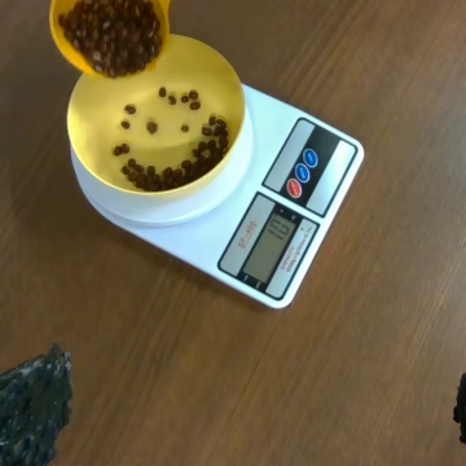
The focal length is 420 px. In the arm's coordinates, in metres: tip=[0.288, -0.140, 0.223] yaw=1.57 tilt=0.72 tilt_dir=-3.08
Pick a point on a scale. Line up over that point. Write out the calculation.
Scale: at (246, 228)
Where the gripper would land: (286, 356)
Error right in the picture ≈ -0.030 m
Error up in the picture ≈ 0.095 m
Picture right, in the arm's axes = (cos(yaw), sin(yaw)) = (cos(1.57), sin(1.57)) = (0.001, 1.000)
Picture up, in the arm's axes = (-sin(yaw), cos(yaw)) = (-1.000, 0.001)
Move = error right · picture right + error up · picture up = -0.030 · (0.001, 1.000) + 0.095 · (-1.000, 0.001) = (-0.095, -0.030) m
Target = tip + move = (0.288, -0.140) + (-0.095, -0.030) = (0.193, -0.170) m
Distance to move = √((-0.095)² + (-0.030)²) = 0.100 m
Lined up already (within 0.02 m)? 0.100 ≥ 0.02, so no
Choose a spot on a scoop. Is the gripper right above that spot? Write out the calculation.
Scoop: at (61, 43)
Where the gripper would land: (286, 356)
Error right in the picture ≈ -0.124 m
Error up in the picture ≈ 0.172 m
Picture right, in the arm's axes = (cos(yaw), sin(yaw)) = (cos(1.57), sin(1.57)) = (0.001, 1.000)
Picture up, in the arm's axes = (-sin(yaw), cos(yaw)) = (-1.000, 0.001)
Move = error right · picture right + error up · picture up = -0.124 · (0.001, 1.000) + 0.172 · (-1.000, 0.001) = (-0.172, -0.124) m
Target = tip + move = (0.288, -0.140) + (-0.172, -0.124) = (0.116, -0.264) m
Distance to move = √((-0.172)² + (-0.124)²) = 0.212 m
Lined up (within 0.02 m)? 0.212 ≥ 0.02, so no
